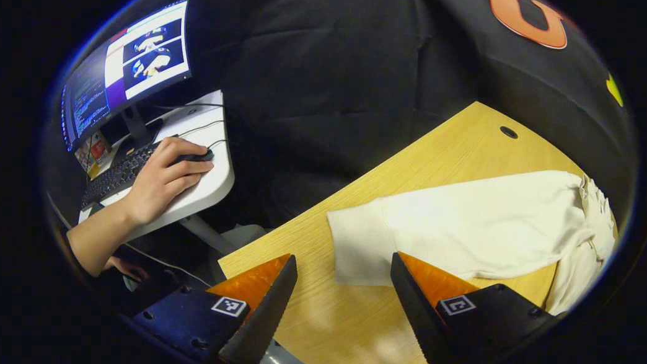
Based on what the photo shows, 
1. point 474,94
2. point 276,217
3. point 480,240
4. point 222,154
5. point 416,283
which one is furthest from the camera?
point 276,217

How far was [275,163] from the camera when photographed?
80.7 centimetres

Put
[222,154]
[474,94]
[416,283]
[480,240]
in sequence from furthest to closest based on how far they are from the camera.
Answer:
[474,94], [222,154], [480,240], [416,283]

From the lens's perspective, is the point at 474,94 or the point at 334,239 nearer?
the point at 334,239

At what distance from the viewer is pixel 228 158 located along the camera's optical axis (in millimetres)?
286

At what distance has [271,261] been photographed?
0.132 meters

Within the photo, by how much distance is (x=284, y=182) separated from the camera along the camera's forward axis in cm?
89.1

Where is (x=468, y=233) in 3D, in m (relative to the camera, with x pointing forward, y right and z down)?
(0.175, 0.163, 0.069)

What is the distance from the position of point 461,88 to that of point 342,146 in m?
0.535

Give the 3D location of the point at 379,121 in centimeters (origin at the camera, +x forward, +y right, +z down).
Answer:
(72.2, 21.6, -26.9)

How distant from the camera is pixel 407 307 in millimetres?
89

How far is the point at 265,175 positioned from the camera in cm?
84.9

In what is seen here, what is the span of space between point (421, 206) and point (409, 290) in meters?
0.141

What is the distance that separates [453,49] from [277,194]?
102.0cm

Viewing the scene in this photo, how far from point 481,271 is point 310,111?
2.246ft

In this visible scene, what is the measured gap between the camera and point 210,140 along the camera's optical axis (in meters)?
0.327

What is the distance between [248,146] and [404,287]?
75.0 centimetres

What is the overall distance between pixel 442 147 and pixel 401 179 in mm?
128

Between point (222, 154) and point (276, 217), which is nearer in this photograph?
point (222, 154)

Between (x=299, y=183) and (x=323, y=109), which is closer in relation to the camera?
(x=323, y=109)

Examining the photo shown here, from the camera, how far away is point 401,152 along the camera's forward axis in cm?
29.2

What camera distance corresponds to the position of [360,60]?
52.8 cm

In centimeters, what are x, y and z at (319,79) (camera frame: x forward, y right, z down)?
(57.3, -2.3, -38.0)
